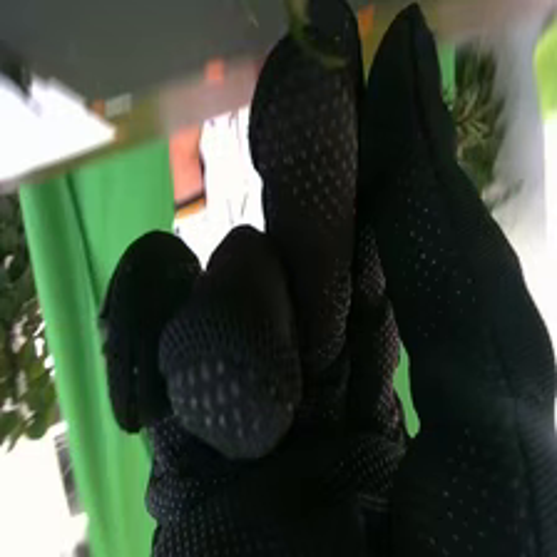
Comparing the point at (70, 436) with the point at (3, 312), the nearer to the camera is the point at (70, 436).
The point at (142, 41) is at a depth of 19 centimetres.
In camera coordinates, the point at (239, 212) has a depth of 79 centimetres.
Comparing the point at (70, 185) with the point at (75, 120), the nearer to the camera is the point at (75, 120).
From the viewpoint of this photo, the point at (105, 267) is 123 centimetres away.
